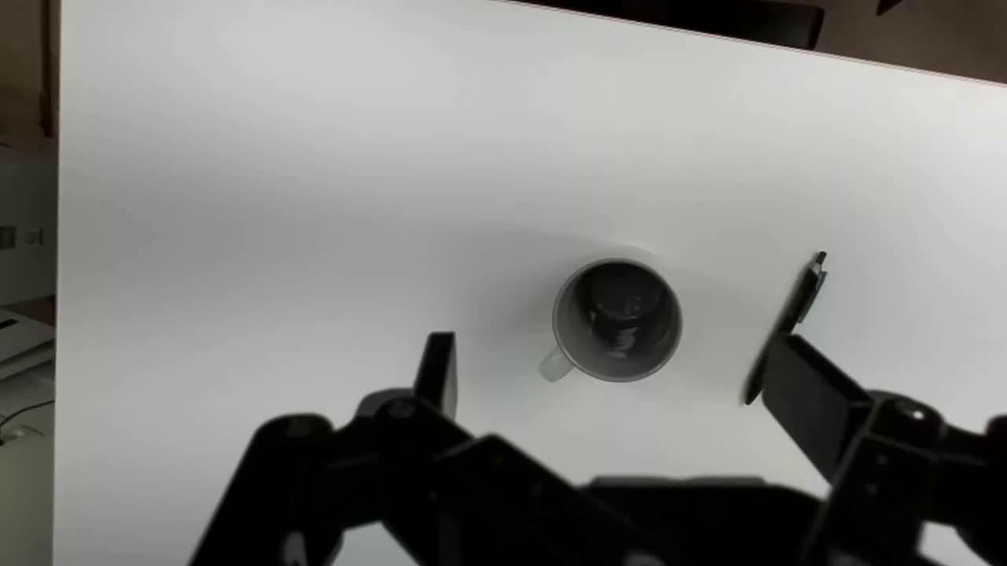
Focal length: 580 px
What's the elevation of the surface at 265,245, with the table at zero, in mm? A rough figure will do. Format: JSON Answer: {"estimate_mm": 0}
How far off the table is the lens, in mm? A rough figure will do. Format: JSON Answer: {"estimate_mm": 501}
